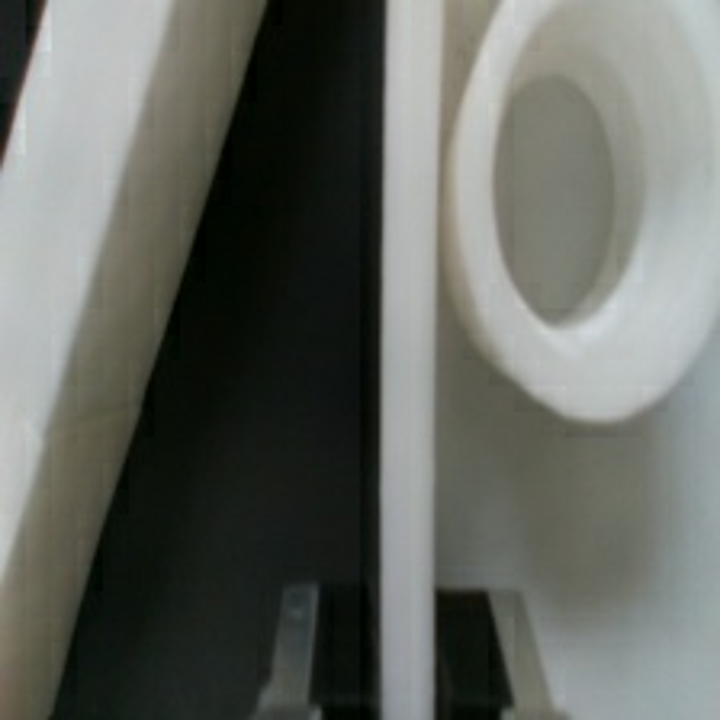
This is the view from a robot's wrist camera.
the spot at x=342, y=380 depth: 114 millimeters
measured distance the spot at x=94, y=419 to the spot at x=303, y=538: 46 millimeters
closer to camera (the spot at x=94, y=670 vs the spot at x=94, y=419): The spot at x=94, y=419
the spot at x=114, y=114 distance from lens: 85 millimeters
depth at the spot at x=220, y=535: 119 millimeters
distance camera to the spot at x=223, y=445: 118 millimeters
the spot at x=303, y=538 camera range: 116 millimeters
